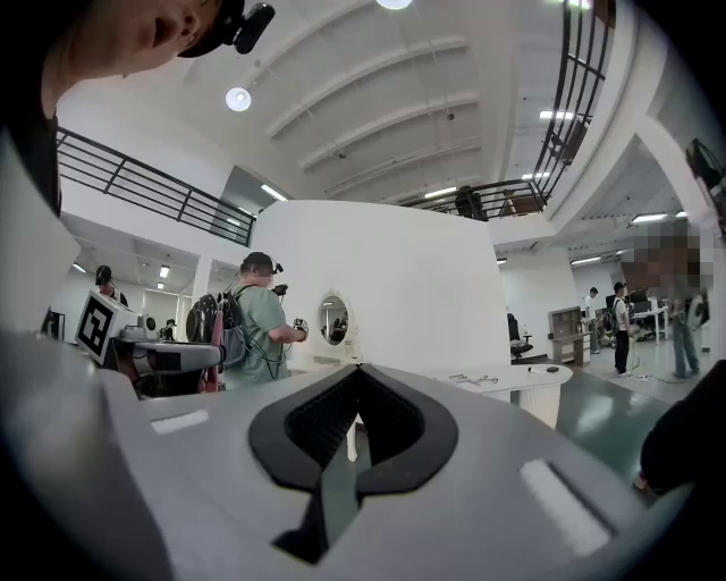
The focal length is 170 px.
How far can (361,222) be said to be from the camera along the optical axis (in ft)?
6.611

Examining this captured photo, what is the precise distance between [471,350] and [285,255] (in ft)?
8.988

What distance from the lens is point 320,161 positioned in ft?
15.942

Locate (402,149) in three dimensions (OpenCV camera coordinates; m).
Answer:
(1.201, -4.218, 4.382)

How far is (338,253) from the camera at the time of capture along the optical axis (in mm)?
2086

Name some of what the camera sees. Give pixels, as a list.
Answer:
- table (534, 382)

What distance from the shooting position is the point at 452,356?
1322mm

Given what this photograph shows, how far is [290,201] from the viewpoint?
287.5 cm

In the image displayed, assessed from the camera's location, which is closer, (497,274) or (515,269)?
(497,274)

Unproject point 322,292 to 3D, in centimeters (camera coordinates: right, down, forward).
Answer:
(-49.6, 6.7, 208.7)

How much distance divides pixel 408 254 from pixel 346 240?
2.663 feet

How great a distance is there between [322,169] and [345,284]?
17.355 ft

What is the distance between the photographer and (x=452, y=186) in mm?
5303

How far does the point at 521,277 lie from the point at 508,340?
3.672 metres

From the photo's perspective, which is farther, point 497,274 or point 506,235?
point 506,235

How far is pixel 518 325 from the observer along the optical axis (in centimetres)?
324.8

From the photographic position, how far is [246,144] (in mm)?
3370

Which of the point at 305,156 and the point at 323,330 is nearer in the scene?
the point at 323,330
